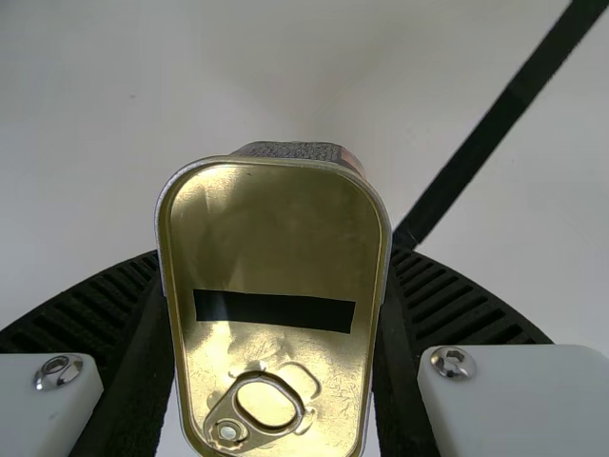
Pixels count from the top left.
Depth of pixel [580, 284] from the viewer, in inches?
Roughly 10 in.

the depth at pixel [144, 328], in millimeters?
Maybe 81 mm.

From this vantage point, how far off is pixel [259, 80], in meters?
Somewhere near 0.23 m.

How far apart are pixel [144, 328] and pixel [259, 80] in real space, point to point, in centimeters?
Around 18 cm.

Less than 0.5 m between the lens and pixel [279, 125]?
yep

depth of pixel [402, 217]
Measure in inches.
Around 9 in.

